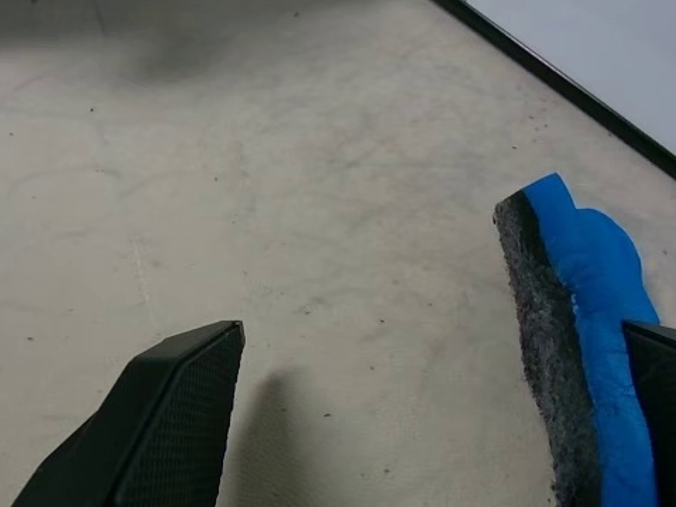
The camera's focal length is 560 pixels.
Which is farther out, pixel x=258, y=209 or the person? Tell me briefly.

This image doesn't seem to have a person in it.

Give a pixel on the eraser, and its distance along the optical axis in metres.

x=589, y=366, 0.095 m

